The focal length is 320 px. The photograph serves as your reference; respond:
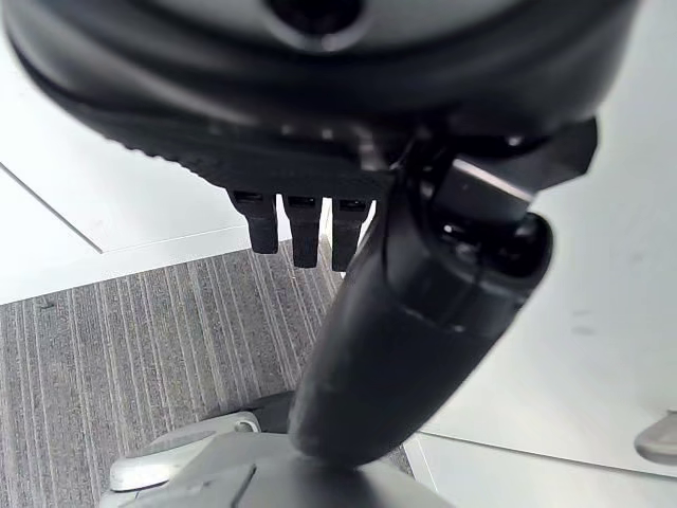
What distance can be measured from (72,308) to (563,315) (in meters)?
0.78

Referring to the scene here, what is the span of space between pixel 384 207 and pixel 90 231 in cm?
59.9

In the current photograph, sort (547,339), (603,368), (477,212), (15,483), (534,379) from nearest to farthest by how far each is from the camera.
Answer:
(477,212)
(603,368)
(547,339)
(534,379)
(15,483)

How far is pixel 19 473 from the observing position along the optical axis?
508mm

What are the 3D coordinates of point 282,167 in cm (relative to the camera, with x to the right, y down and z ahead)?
(-1.4, -2.1, 6.7)

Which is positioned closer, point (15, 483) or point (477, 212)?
point (477, 212)

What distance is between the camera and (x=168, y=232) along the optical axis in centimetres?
56.4

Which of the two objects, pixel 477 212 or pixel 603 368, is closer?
pixel 477 212

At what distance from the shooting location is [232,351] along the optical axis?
24.65 inches

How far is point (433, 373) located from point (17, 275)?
750mm

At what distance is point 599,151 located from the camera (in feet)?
0.39

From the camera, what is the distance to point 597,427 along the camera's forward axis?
165 millimetres

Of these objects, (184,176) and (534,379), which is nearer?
(534,379)

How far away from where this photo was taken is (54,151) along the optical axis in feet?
1.16

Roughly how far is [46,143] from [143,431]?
472 millimetres

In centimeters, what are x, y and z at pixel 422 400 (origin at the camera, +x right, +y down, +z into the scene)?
(1.4, 2.7, 6.5)

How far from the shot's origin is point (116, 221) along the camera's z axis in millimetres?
496

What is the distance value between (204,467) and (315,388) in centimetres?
7.0

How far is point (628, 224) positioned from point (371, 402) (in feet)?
0.39

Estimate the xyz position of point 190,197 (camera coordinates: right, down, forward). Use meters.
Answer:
(-0.249, -0.107, 0.497)

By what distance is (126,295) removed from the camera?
630 millimetres

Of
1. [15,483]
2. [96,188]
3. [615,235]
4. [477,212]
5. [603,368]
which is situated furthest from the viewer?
[15,483]

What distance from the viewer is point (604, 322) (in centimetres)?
14.3
